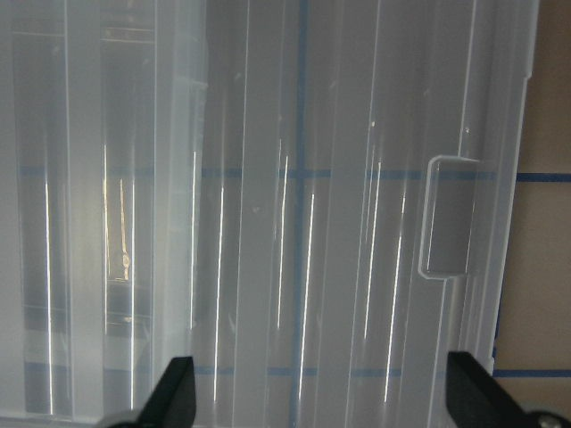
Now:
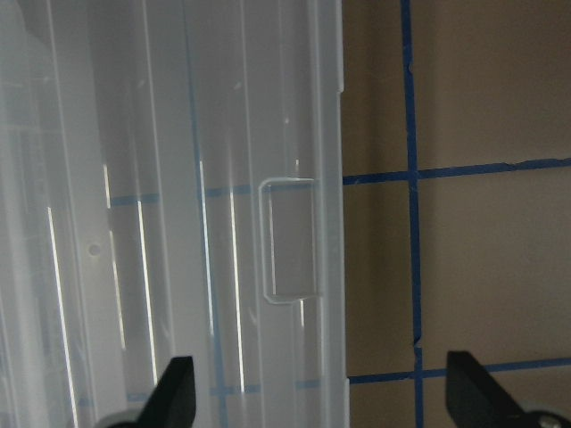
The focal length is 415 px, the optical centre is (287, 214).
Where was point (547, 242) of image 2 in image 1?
out of view
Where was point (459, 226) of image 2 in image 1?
[546, 231]
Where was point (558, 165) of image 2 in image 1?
out of view
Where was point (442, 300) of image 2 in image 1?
[521, 302]
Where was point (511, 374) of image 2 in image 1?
out of view
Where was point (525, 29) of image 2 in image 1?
out of view
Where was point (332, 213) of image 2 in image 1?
[499, 195]
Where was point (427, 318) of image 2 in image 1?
[504, 319]
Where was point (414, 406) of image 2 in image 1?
hidden
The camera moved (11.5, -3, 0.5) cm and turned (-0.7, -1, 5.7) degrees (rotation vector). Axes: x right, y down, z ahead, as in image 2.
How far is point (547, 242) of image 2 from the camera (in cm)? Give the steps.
In image 1: out of view, so can't triangulate
Estimated depth ≈ 47.2 cm
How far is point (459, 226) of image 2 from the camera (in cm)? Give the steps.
In image 1: (546, 231)
Lens distortion: small
Without the rotation = (546, 231) rotated by (0.7, 1, -5.7) degrees = (556, 200)
Parallax in x = 556 - 459 = 97 px
Pixels from centre = 556 - 287 = 269 px
Depth = (focal length * move right - pixels from centre * move ahead) / parallax = (415 * 11.5 - 269 * 0.5) / 97 = (4772.5 - 134.5) / 97 = 4638 / 97 = 47.8 cm
